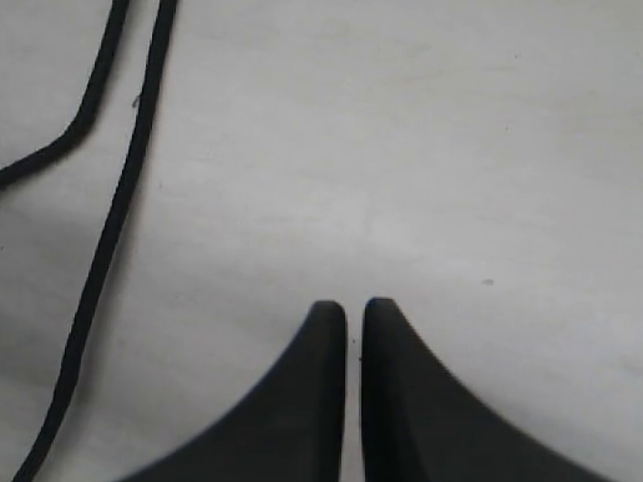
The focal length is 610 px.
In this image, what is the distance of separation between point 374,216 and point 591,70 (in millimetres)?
105

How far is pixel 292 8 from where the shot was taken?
250 millimetres

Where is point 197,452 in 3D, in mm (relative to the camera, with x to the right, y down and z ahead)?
(-13, 22, 66)

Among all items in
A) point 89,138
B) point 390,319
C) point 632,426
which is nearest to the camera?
point 390,319

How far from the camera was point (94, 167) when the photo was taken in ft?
0.82

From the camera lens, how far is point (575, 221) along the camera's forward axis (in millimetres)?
237

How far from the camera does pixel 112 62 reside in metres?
0.25

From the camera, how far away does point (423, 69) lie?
24.5 cm

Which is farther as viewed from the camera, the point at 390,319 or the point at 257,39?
the point at 257,39

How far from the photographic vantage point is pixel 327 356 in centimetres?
9.3

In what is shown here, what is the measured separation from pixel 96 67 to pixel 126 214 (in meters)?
0.06

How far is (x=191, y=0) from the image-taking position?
0.25 metres

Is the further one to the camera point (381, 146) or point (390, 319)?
point (381, 146)

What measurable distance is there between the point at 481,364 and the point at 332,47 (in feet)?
0.45

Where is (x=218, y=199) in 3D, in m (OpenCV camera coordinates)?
(-0.041, -0.017, 0.246)

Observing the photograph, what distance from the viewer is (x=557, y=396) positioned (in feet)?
0.76

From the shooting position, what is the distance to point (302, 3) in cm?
25.0

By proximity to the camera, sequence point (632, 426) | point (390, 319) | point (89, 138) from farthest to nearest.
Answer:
point (89, 138)
point (632, 426)
point (390, 319)

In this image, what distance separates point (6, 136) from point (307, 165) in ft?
0.40

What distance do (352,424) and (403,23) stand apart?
16.0 centimetres

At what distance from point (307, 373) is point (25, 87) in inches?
8.70

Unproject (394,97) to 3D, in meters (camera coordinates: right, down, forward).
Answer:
(0.030, -0.058, 0.245)

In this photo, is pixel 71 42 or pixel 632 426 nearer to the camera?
pixel 632 426
